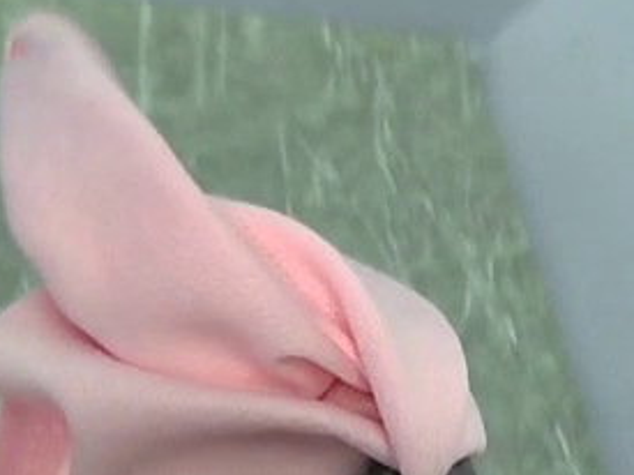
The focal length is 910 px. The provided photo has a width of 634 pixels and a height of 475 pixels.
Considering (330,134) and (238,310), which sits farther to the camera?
(330,134)

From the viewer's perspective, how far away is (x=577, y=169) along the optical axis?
0.839 metres

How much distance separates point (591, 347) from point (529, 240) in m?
0.119

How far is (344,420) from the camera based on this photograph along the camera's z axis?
0.143m

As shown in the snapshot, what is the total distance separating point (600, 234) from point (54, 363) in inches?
28.14

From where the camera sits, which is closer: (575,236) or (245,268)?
(245,268)

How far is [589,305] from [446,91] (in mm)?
246

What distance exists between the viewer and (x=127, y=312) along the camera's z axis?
17.0 cm

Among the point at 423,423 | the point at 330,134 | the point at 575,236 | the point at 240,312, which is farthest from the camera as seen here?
the point at 575,236

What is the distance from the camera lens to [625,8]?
2.601 feet

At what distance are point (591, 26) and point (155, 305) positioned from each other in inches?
29.33

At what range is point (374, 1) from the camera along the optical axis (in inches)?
32.43

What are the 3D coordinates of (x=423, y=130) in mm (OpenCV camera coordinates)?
(99, -97, 843)

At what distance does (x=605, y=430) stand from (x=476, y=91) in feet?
1.163

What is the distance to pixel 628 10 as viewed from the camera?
79.1 cm

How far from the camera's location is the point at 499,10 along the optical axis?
88.7 cm

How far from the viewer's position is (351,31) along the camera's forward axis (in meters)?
0.844

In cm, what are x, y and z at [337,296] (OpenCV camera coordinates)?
(0.4, 1.0, 15.4)

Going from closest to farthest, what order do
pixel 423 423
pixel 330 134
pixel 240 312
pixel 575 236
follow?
pixel 423 423 < pixel 240 312 < pixel 330 134 < pixel 575 236

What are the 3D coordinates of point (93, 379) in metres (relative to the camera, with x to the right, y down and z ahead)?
(-0.040, 0.026, 0.169)

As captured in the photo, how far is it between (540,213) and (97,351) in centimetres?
75.0

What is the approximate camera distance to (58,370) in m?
0.173
